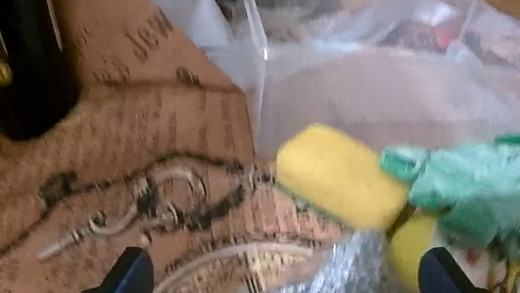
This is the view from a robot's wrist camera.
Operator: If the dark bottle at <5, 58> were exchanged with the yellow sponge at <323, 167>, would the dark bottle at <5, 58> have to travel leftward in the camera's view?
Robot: no
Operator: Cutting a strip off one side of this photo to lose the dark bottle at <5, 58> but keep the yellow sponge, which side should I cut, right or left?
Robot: left
